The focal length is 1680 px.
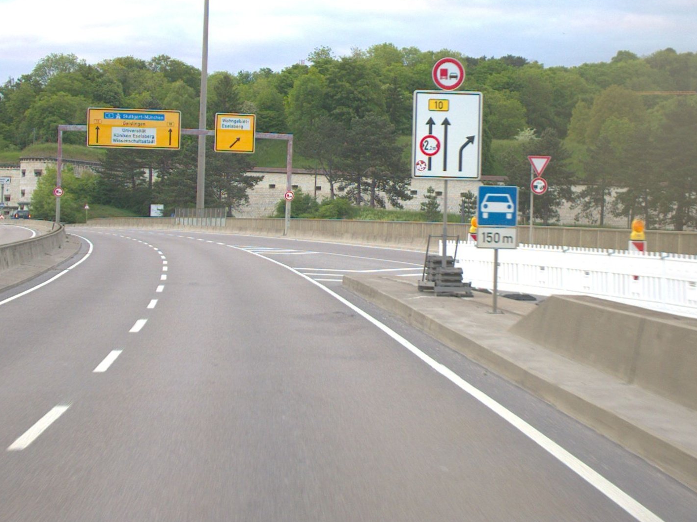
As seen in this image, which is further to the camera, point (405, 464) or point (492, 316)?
point (492, 316)

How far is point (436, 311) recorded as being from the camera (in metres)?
25.0

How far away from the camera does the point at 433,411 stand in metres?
14.0

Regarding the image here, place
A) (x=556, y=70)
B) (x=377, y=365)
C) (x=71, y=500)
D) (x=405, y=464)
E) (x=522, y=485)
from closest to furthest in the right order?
(x=71, y=500) < (x=522, y=485) < (x=405, y=464) < (x=377, y=365) < (x=556, y=70)

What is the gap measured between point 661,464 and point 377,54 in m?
20.4

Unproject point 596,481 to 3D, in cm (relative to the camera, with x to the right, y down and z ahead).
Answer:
(150, 133, 1025)

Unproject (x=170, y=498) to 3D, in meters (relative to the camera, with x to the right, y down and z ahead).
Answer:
(-1.01, 1.34, 9.52)

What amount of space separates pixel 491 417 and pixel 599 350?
3.06 m

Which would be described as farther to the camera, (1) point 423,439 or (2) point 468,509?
(1) point 423,439

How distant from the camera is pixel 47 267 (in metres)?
44.8

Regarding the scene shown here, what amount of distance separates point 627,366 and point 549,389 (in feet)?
2.37

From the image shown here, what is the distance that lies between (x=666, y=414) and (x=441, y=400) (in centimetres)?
313

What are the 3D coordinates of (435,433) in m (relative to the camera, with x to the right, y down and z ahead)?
(0.65, 1.28, 12.52)

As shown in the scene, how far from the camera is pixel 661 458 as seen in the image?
10.9 metres

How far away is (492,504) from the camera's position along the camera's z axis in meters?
9.27

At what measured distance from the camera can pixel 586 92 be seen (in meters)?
30.5

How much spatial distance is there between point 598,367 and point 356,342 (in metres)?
6.58

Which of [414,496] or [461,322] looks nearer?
[414,496]

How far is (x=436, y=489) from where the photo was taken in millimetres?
9986

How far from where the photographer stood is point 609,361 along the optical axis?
1583 cm

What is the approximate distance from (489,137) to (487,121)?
0.96ft

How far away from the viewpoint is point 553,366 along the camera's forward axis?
16.2 meters

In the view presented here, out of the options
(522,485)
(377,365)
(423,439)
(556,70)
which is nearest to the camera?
(522,485)
